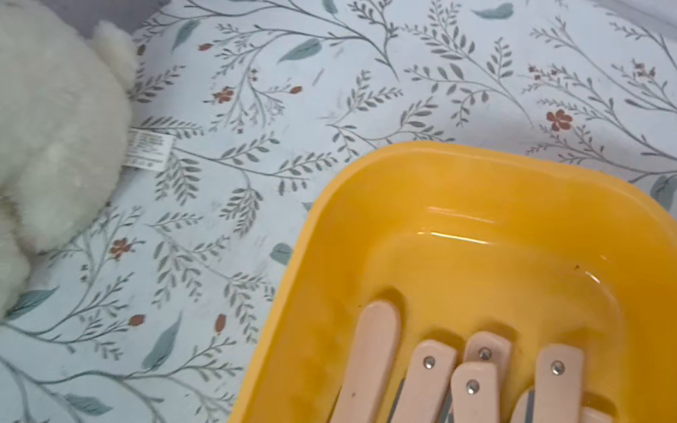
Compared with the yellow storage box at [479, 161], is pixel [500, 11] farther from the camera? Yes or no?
Yes
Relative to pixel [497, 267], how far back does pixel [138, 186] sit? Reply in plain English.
Looks like 9.3 cm.
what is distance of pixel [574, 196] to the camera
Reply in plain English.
That's 21.8 cm.
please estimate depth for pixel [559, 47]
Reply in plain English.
32.2 cm.
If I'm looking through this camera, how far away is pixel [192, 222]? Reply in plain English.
It's 33.5 cm away.
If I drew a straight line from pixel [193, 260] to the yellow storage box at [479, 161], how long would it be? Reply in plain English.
Somewhere around 18.2 cm.
